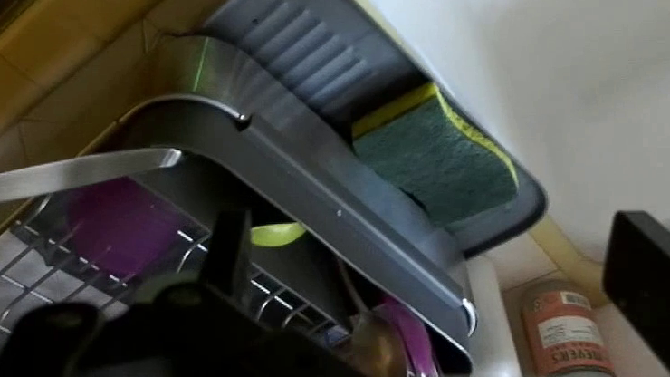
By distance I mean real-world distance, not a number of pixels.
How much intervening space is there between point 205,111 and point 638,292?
270 mm

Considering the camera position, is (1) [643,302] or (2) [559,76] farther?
(2) [559,76]

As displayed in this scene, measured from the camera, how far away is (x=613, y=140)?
28.37 inches

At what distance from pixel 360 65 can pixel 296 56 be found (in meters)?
0.043

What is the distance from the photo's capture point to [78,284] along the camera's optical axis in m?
0.617

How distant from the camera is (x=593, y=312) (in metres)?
0.653

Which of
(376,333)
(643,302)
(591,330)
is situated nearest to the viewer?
(643,302)

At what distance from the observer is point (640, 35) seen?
0.676m

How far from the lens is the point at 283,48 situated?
43.4cm

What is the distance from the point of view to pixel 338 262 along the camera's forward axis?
1.503 feet

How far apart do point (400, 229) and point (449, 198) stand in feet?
0.176

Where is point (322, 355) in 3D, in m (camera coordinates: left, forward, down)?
(0.002, 0.093, 0.023)

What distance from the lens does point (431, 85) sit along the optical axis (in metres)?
0.440

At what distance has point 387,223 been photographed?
45.6 cm

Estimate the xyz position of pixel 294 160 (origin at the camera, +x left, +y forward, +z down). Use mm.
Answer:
(25, 400, -17)

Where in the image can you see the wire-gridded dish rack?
(349, 230)

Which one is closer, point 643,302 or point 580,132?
point 643,302

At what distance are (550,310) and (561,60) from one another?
254mm
